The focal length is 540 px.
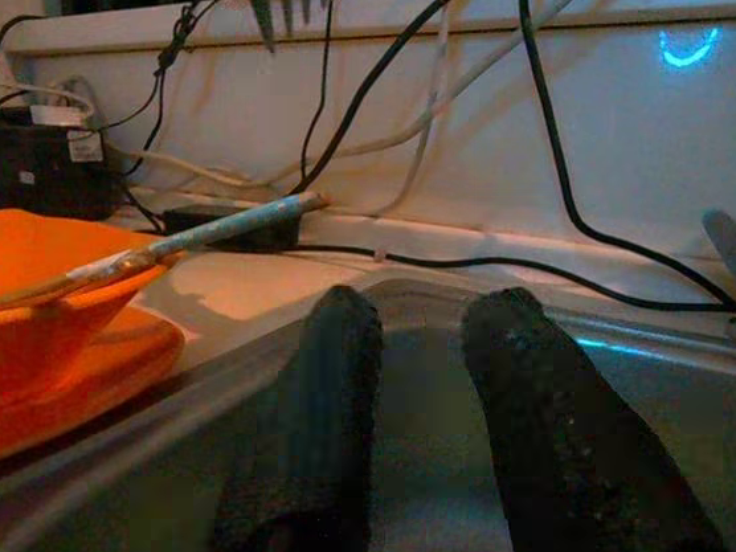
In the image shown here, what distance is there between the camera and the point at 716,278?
13.86 inches

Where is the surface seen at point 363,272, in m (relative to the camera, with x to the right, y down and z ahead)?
(-0.004, -0.003, 0.462)

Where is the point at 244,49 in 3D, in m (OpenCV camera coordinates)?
(-0.120, -0.220, 0.522)

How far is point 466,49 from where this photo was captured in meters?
0.411

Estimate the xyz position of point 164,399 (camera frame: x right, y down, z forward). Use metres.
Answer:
(-0.094, 0.057, 0.247)

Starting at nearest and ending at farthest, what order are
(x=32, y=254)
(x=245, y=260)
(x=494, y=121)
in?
(x=32, y=254), (x=494, y=121), (x=245, y=260)

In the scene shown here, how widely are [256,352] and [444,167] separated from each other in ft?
0.801

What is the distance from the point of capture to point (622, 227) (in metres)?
0.385

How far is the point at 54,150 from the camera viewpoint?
59.8 centimetres

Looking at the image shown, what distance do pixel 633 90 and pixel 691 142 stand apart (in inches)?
2.06

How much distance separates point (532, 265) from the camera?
42.4 cm

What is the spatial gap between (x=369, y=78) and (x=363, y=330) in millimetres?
330

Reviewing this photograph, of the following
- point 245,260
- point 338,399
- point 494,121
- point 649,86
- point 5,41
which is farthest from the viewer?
point 5,41

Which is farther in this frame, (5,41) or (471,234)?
(5,41)

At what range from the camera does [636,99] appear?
0.360 m

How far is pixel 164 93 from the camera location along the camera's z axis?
1.970ft

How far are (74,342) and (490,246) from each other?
32.3 cm

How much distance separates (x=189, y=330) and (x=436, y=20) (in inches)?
11.21

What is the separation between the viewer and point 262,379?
28.3 centimetres

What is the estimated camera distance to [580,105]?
37.8 centimetres

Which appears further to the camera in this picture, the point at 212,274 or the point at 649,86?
the point at 212,274

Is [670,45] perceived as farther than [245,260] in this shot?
No

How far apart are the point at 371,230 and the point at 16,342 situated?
0.342 metres
